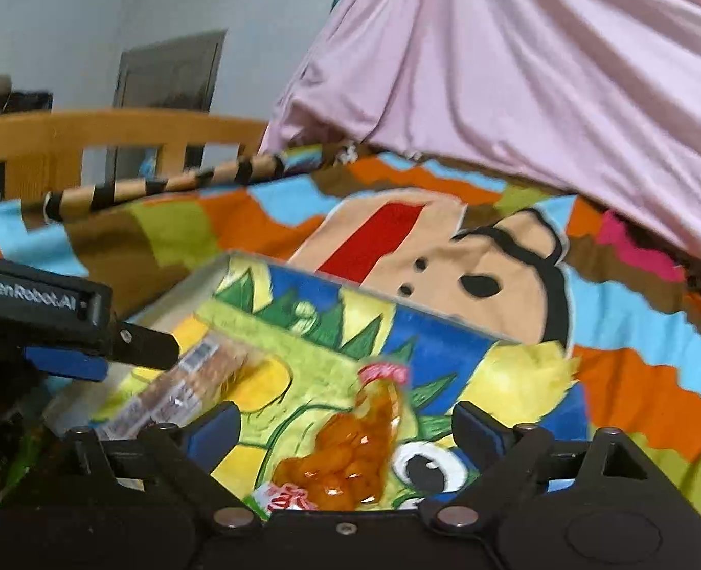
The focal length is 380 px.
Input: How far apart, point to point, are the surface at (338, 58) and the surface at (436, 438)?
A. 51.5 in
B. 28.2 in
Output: B
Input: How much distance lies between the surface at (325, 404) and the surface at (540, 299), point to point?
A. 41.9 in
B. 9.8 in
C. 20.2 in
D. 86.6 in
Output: B
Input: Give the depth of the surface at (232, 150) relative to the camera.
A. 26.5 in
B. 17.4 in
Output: A
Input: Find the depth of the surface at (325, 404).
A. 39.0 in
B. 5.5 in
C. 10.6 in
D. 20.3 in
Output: C
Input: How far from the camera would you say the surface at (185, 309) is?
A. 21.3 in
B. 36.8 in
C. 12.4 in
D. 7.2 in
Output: C
